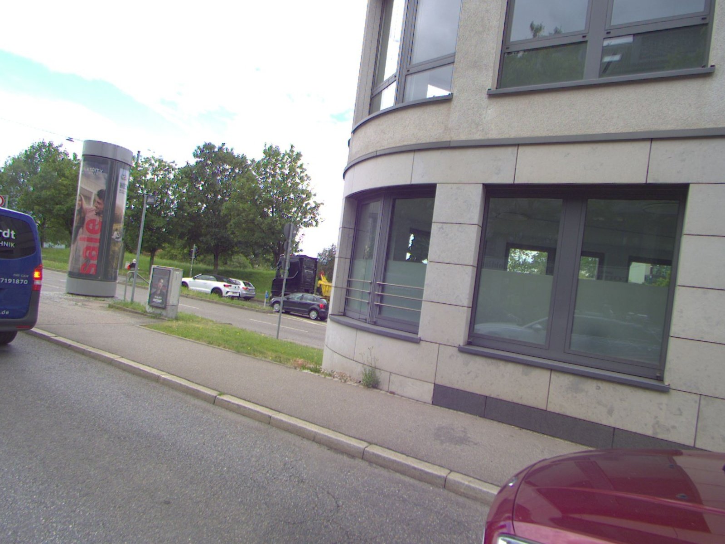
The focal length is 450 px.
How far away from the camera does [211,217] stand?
4042 centimetres

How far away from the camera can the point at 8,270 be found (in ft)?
18.6

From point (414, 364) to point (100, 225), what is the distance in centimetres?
1269

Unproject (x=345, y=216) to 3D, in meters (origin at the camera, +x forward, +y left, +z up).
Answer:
(7.73, 0.28, 0.91)

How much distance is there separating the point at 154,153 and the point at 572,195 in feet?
129

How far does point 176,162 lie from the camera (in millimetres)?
38959

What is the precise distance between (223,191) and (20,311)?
36.2m

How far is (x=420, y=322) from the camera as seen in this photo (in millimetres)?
6194

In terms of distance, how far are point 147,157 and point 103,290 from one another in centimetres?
2731

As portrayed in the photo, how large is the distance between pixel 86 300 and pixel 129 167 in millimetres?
4547

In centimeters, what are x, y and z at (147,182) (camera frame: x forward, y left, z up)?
(3702, 1777, 712)

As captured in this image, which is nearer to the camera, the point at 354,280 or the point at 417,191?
the point at 417,191

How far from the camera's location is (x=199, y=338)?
8.46 metres

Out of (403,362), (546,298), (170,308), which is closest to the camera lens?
(546,298)

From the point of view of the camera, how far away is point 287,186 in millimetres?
32162

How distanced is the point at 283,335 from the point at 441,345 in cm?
1419

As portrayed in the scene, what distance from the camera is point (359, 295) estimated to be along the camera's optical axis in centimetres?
781

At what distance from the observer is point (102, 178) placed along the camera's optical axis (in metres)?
14.3

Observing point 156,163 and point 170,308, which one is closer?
point 170,308

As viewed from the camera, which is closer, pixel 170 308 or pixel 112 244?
pixel 170 308

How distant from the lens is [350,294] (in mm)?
7670

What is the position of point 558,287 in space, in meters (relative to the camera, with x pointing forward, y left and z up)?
(5.28, -2.30, -0.17)

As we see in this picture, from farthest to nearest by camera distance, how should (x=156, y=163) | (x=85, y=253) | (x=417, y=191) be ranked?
(x=156, y=163) > (x=85, y=253) > (x=417, y=191)
